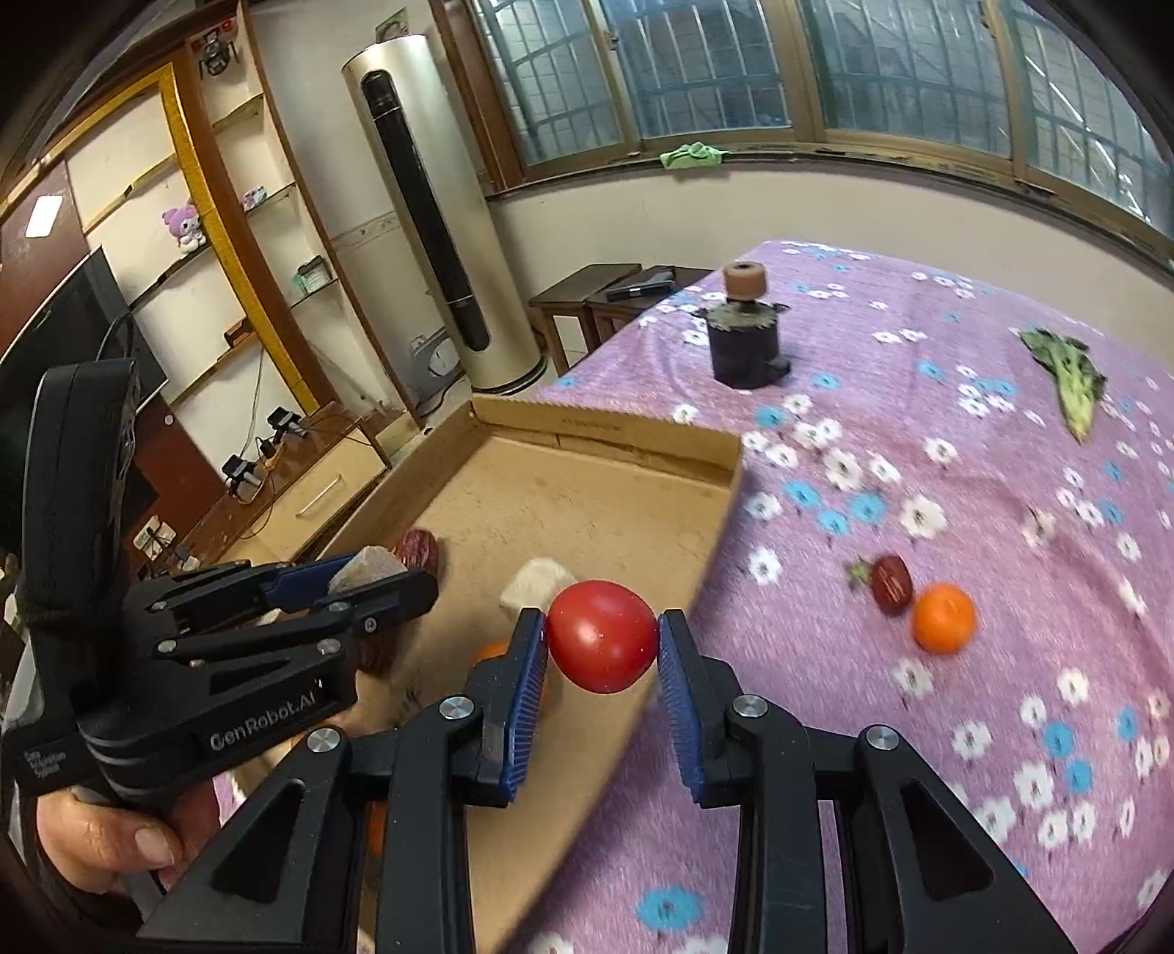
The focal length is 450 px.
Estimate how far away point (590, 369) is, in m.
0.392
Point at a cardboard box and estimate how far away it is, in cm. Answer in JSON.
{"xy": [625, 498], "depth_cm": 27.1}
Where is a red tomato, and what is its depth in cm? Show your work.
Position in the image: (601, 630)
Opposite edges: (559, 593), (641, 675)
Size in pixels = √((641 - 559)² + (675 - 593)²) = 116 px
True size ≈ 3.1 cm
Distance from the camera = focal length × true size / size in pixels = 450 × 3.1 / 116 = 12.0 cm
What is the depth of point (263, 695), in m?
0.077
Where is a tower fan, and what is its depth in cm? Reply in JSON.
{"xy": [507, 349], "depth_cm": 188.7}
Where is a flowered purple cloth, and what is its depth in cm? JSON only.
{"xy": [915, 435], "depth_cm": 23.5}
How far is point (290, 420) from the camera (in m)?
1.549
